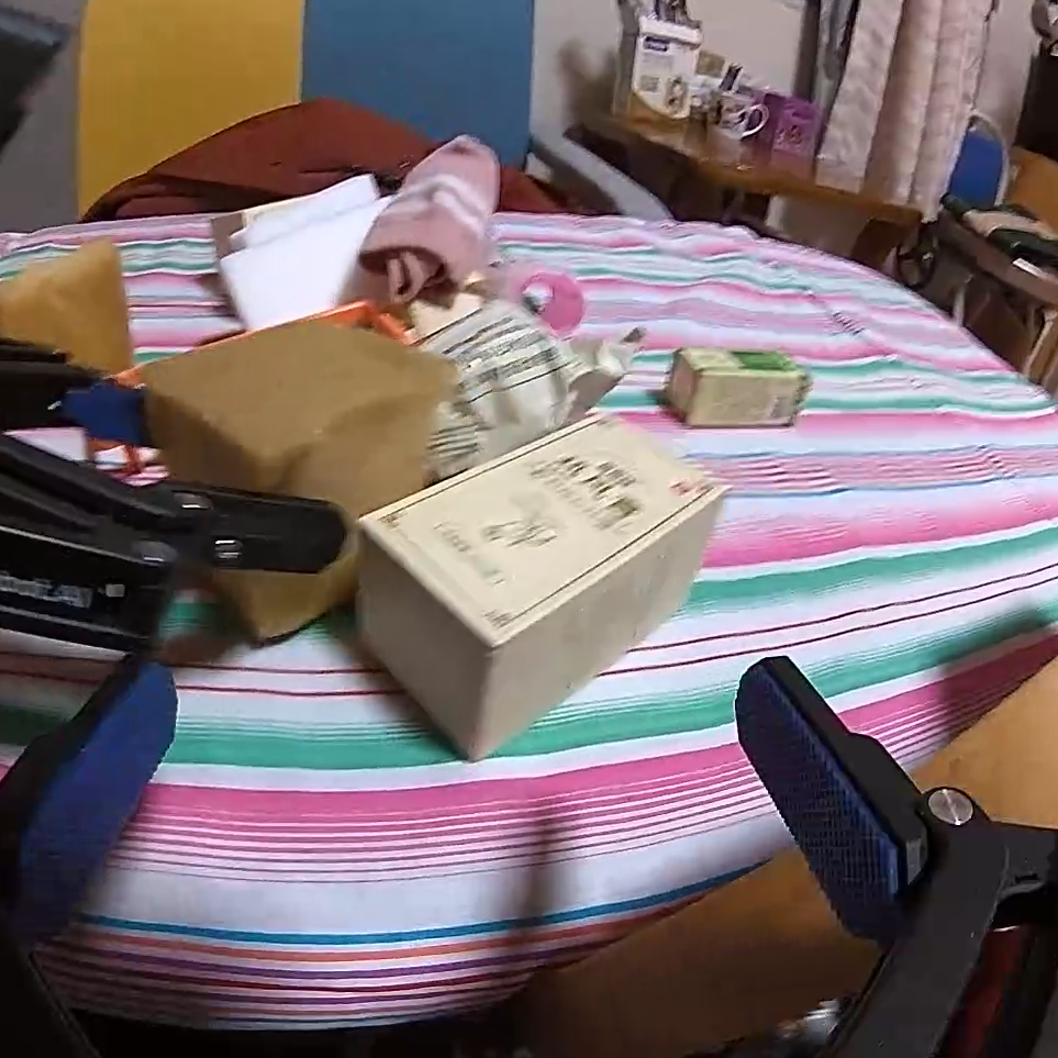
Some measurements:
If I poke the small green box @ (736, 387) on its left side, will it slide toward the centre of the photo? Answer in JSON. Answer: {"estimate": "no"}
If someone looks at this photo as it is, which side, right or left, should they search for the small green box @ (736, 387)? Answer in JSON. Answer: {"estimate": "right"}
